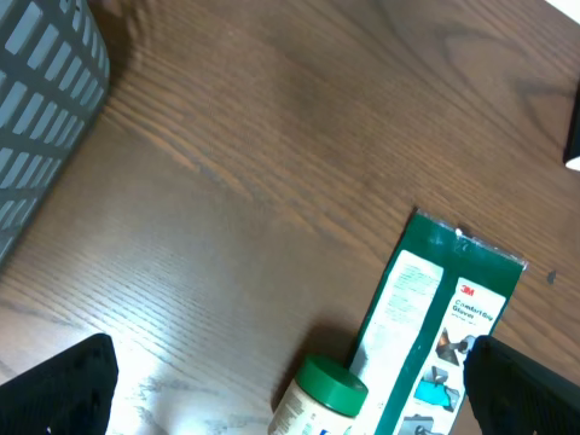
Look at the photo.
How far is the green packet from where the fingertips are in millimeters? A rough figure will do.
359

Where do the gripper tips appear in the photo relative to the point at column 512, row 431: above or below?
above

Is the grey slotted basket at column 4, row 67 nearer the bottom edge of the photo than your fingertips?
no

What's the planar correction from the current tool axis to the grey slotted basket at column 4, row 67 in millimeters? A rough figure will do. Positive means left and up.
136, 55

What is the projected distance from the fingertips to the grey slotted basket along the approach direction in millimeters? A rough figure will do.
130

